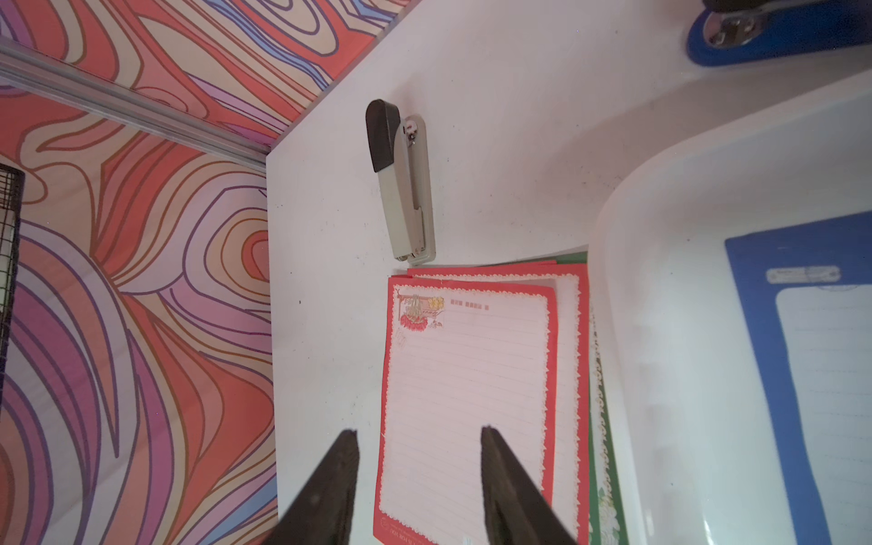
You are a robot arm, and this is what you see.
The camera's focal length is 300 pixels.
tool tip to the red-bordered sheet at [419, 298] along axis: 21 centimetres
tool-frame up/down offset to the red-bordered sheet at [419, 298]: 8 centimetres down
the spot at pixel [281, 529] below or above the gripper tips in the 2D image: below
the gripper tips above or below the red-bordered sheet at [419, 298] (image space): below
